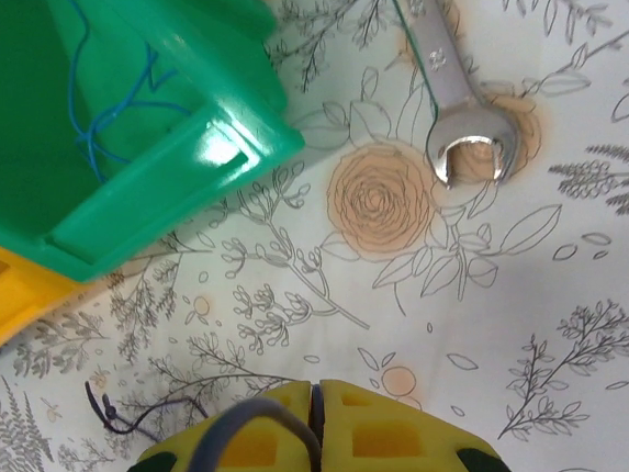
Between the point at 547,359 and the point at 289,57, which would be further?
the point at 289,57

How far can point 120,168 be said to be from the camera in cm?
20.4

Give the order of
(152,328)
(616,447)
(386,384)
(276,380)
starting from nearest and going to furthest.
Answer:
(616,447)
(386,384)
(276,380)
(152,328)

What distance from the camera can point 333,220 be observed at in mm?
159

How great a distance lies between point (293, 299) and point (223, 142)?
0.232 feet

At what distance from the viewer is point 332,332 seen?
16.4 centimetres

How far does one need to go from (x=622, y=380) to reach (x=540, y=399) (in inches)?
0.90

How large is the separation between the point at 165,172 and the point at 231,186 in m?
0.022

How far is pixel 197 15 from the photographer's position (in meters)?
0.112

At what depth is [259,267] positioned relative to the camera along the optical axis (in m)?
0.177

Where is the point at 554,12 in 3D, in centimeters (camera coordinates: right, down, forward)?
(6.7, -6.2, 11.9)

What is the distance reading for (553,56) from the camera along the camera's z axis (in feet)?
0.396

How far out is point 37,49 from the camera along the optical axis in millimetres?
201

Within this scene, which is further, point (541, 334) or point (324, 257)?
point (324, 257)

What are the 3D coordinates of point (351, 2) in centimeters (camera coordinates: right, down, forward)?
(1.3, -8.0, 14.6)

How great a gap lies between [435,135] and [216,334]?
0.414 feet

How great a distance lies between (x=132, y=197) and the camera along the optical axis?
0.148m

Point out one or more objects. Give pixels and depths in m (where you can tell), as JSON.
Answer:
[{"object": "blue wire", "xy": [98, 127]}, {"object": "open-end wrench", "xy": [444, 64], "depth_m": 0.131}, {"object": "green bin", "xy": [208, 156], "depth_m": 0.134}, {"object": "yellow bin", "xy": [0, 294], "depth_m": 0.196}]
